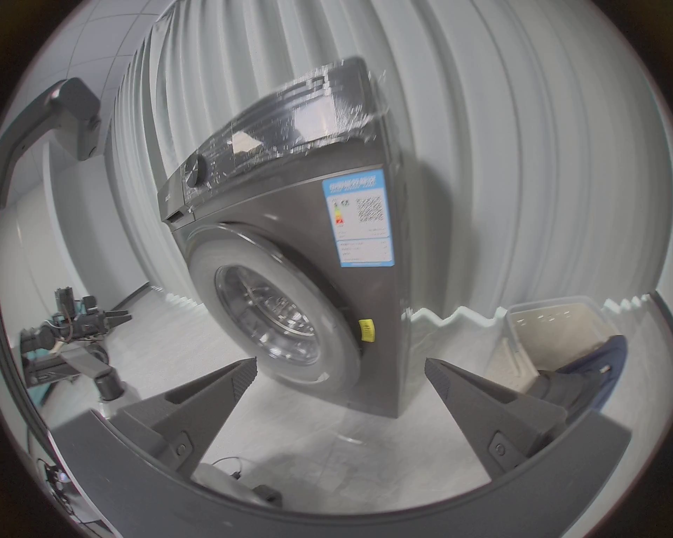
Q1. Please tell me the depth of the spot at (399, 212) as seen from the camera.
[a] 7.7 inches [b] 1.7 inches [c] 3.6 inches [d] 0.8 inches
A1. a

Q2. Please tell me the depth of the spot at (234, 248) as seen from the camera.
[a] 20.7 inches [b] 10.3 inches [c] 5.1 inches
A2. b

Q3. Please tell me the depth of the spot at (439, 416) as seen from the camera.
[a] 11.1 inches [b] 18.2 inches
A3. b

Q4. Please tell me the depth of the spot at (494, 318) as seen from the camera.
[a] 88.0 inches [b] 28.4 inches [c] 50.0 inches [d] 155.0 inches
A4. b

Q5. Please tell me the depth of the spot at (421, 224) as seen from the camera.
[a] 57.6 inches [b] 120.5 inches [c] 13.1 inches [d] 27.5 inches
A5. d

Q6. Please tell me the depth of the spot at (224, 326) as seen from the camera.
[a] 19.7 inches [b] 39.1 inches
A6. a

